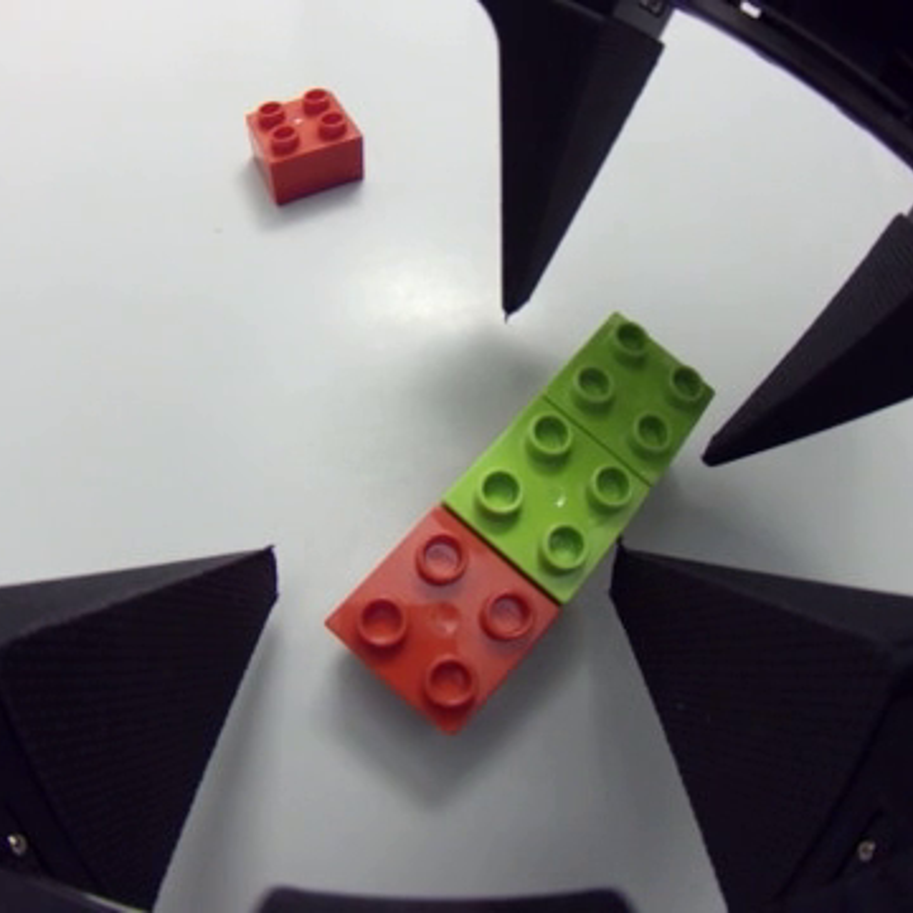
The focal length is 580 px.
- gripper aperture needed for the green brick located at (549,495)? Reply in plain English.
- It's about 1.2 in across.
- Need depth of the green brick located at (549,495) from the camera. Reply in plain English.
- 4.3 in, roughly.
